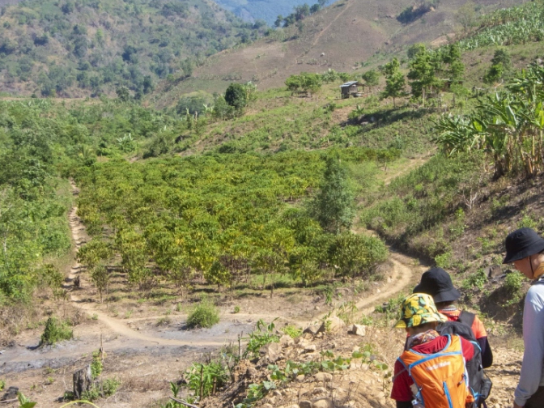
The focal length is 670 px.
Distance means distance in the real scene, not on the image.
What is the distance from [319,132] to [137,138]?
24.9 meters

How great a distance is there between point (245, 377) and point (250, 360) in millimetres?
520

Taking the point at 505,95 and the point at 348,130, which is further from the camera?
the point at 348,130

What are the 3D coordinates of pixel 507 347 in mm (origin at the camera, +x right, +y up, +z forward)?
(2668, -1630, 7386)

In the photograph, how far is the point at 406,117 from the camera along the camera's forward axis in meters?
39.6

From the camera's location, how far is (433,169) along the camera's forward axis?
2160 centimetres

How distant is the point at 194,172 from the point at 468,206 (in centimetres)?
2122

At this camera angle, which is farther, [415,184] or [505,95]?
[415,184]

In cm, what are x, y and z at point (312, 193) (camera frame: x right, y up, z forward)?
(158, 37, 2626)

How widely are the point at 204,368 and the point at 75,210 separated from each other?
23.3 m

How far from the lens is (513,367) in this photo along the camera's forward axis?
637 cm

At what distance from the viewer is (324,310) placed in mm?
13492

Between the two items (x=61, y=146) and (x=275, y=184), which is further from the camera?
(x=61, y=146)

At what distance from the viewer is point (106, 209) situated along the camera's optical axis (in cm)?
2587

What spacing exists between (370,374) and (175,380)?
4854mm

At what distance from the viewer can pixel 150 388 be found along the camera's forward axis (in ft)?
32.2

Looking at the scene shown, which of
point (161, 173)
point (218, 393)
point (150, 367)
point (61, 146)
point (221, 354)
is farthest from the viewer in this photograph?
point (61, 146)

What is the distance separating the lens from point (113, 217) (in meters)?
23.9

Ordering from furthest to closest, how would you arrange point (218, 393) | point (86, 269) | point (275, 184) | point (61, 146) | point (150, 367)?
point (61, 146)
point (275, 184)
point (86, 269)
point (150, 367)
point (218, 393)

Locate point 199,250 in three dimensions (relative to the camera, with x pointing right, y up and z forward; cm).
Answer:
(-179, -118, 1674)

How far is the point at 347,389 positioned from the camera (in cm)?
552

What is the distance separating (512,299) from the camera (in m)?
9.63

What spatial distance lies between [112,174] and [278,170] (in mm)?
9397
